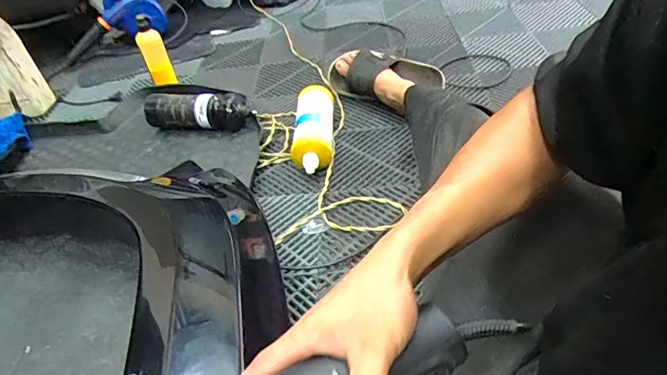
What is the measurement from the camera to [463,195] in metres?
0.360

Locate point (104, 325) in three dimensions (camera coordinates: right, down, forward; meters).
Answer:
(-0.362, 0.218, 0.696)

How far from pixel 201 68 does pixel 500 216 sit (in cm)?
112.8

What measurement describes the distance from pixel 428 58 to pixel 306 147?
1.744 feet

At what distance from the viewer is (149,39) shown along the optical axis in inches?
45.57

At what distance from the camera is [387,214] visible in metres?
0.794

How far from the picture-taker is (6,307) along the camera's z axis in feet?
2.423

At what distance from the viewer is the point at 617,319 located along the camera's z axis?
27.0 cm

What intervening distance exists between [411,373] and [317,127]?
2.192ft

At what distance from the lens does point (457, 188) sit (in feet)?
1.195

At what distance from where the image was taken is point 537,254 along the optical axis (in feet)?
1.490

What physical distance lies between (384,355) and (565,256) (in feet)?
0.833

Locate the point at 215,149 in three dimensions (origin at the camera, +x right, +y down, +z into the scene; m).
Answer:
(-0.267, -0.087, 0.998)

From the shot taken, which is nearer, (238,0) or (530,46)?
(530,46)

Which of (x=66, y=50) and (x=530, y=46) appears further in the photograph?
(x=66, y=50)

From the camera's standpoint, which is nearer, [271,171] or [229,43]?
[271,171]

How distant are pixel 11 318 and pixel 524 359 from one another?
77.4 centimetres

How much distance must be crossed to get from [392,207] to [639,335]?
1.846 ft

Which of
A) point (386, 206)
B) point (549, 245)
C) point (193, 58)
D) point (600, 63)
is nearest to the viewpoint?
point (600, 63)

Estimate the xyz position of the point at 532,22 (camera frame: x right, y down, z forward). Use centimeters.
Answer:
(57.2, -47.3, 126.5)

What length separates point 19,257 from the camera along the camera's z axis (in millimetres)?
827

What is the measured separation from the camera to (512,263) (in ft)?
1.518

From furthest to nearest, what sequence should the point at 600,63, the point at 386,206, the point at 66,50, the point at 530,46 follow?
the point at 66,50 > the point at 530,46 > the point at 386,206 > the point at 600,63
